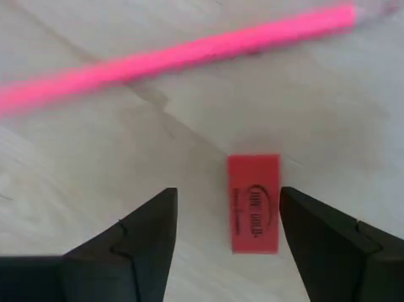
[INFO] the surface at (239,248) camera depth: 12 cm
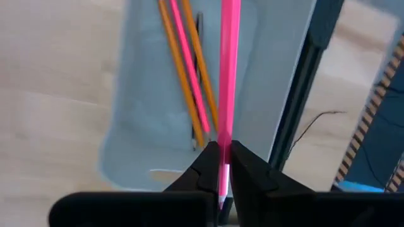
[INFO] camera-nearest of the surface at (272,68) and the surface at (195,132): the surface at (272,68)
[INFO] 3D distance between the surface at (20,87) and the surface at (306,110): 33 cm
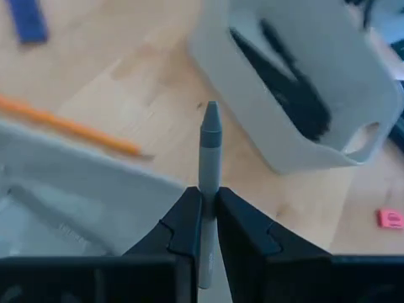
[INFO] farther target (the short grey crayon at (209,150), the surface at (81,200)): the surface at (81,200)
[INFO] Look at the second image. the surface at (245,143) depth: 21 cm
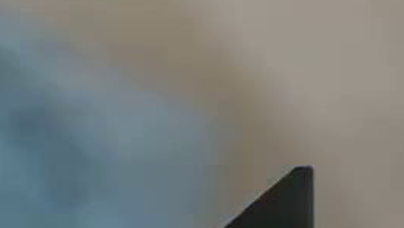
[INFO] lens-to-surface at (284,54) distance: 19 cm
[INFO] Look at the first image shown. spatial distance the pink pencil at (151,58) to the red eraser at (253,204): 7 cm
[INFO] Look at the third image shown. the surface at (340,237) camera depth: 30 cm
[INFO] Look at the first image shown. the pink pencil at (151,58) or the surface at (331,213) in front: the surface at (331,213)
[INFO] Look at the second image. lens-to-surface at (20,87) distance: 20 cm
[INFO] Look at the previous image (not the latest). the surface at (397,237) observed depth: 35 cm
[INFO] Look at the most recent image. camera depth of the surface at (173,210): 21 cm
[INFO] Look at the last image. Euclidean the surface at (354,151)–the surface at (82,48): 13 cm
